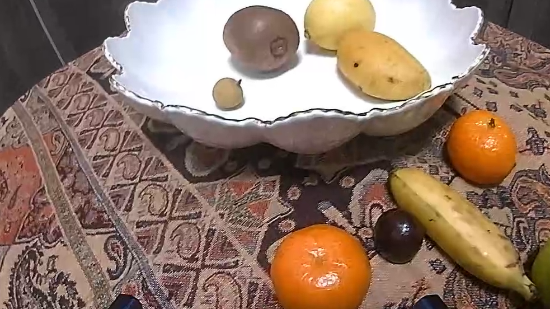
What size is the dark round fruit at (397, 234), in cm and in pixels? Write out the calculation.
Physical size ≈ 2.6 cm
Opposite edges: (382, 256), (411, 215)
Size in pixels = sqrt((411 - 382)^2 + (256 - 215)^2) = 50 px
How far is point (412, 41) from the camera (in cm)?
25.8
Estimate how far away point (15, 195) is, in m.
0.230
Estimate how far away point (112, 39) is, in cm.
22.0
